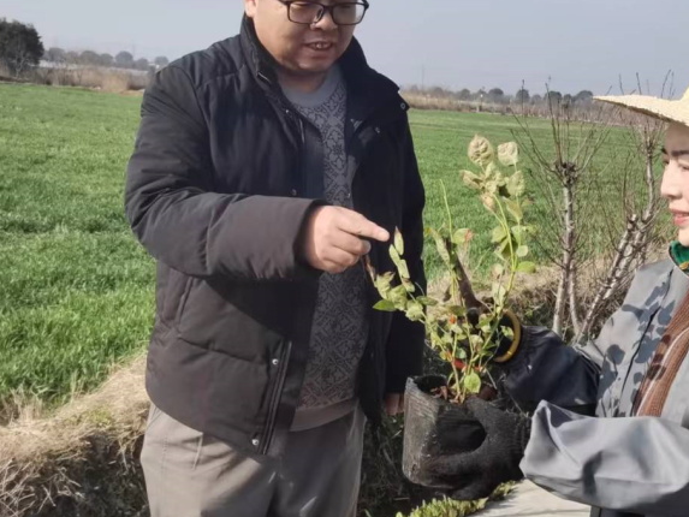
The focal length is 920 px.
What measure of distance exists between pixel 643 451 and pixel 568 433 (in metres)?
0.11

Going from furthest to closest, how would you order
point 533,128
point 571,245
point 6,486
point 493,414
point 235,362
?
point 533,128 > point 571,245 > point 6,486 > point 235,362 > point 493,414

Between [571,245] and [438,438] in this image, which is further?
[571,245]

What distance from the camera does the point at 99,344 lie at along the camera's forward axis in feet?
19.8

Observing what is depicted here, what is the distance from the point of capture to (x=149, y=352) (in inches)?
85.9

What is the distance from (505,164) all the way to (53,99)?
39.0m

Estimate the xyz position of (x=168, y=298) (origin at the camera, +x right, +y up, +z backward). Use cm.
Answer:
(-38, -9, -205)

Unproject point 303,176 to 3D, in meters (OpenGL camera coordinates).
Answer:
(-0.09, 0.18, -2.08)

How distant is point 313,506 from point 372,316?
467 millimetres

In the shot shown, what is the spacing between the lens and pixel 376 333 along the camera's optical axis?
2.20m

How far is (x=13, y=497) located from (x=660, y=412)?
3.26 meters

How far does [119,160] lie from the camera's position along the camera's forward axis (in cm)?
1849

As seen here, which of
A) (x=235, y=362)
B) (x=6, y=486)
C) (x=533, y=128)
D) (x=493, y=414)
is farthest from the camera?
(x=533, y=128)

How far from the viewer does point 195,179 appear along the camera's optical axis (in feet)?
6.48

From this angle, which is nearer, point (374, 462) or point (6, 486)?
point (6, 486)

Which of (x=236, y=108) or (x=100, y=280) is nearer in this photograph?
(x=236, y=108)

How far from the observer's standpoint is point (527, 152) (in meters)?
6.29

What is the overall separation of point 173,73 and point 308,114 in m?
0.30

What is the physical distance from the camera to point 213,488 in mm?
2037

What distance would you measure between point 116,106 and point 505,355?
38274 millimetres

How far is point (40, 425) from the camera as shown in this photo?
177 inches

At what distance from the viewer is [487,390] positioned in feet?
5.63

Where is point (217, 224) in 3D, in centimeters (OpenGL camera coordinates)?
(-23, 6, -175)
